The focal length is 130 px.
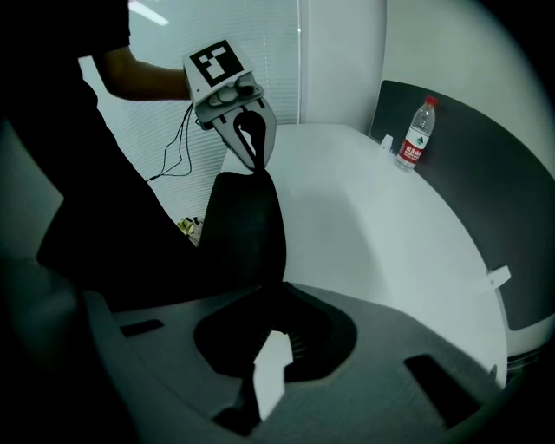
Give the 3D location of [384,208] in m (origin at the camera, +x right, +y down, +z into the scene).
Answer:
(0.203, -0.018, 0.211)

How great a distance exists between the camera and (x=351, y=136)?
1.534 feet

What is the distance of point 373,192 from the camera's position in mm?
239

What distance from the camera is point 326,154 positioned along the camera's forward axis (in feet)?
1.15

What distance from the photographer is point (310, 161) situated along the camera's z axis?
0.32 meters

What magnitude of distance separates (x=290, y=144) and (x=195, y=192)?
0.78 meters

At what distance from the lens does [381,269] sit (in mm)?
144

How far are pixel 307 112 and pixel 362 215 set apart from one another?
660 millimetres

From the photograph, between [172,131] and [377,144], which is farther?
[172,131]

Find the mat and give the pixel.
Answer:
(248, 233)

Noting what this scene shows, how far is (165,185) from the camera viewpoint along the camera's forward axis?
0.75m

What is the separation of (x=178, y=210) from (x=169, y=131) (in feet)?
2.10

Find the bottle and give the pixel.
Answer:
(415,132)

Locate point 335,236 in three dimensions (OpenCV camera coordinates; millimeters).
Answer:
(83, 27, 183)

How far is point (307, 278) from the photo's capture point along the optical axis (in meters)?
0.15

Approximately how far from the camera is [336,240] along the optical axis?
0.18 m

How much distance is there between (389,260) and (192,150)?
0.93 m

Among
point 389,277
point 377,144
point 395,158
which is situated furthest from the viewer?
point 377,144

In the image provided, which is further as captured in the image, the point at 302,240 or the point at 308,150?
the point at 308,150
